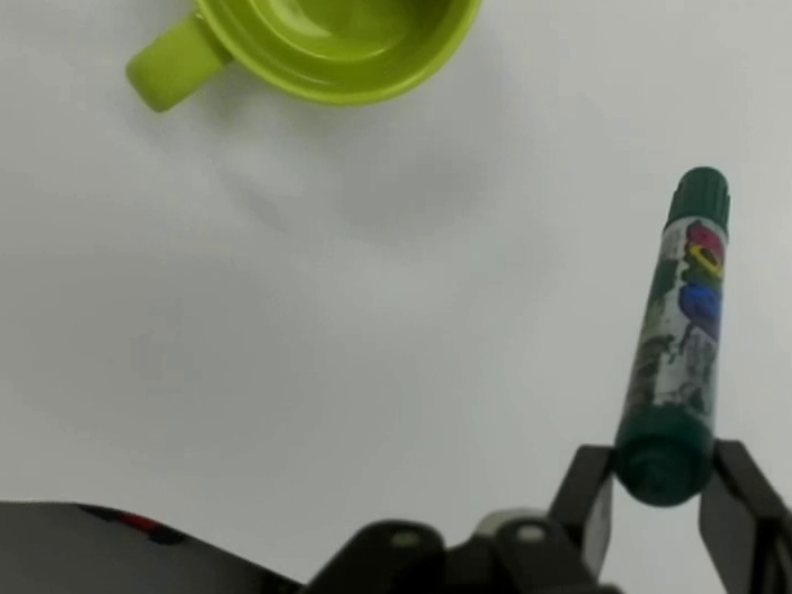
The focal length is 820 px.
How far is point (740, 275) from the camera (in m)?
0.404
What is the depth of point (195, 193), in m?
0.338
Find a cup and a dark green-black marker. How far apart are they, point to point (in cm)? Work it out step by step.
Cup: pixel (344, 48), depth ≈ 30.5 cm
Dark green-black marker: pixel (666, 425), depth ≈ 15.4 cm
Difference across the image ≈ 16.4 cm
Depth difference = 30.5 - 15.4 = 15.1 cm
Distance = sqrt(difference across the image^2 + depth difference^2) = sqrt(16.4^2 + 15.1^2) = 22.3 cm
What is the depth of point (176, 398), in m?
0.376
